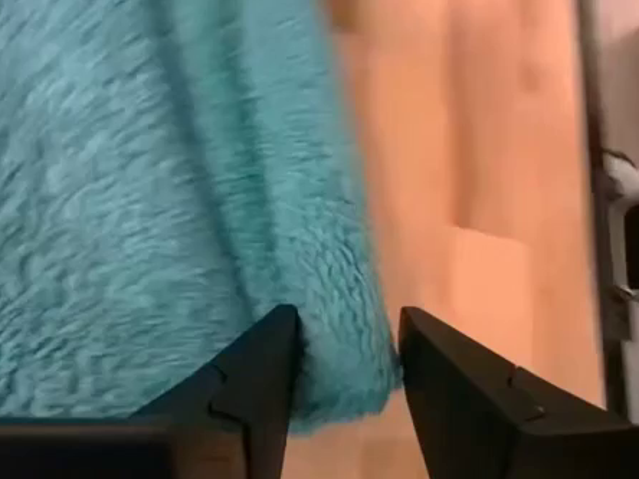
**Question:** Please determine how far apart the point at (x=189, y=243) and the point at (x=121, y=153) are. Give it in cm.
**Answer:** 2.6 cm

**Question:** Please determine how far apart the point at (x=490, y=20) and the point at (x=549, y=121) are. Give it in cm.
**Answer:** 5.1 cm

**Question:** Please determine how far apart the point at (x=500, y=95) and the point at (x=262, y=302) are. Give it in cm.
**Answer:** 14.1 cm

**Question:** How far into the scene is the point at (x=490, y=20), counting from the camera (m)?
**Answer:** 0.197 m

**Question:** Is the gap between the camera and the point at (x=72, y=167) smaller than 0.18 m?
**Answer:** Yes

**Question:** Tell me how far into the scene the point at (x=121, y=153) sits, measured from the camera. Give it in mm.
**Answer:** 106 mm

